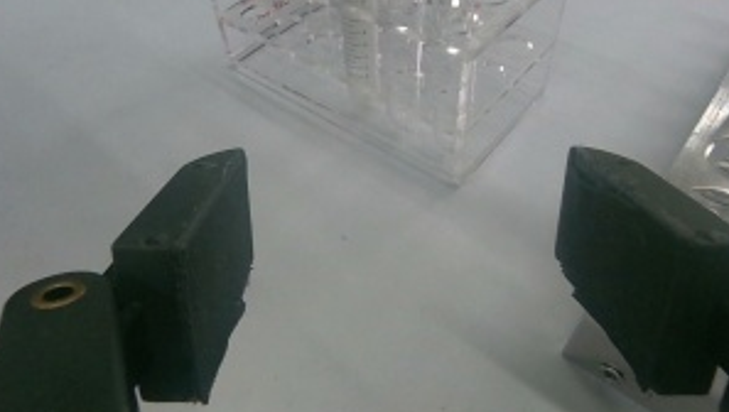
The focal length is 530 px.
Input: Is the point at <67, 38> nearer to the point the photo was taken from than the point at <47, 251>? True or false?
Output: False
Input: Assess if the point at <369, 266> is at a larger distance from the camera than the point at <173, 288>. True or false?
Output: True
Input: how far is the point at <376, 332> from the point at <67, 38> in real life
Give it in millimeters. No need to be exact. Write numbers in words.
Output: Two hundred seventy-five millimetres
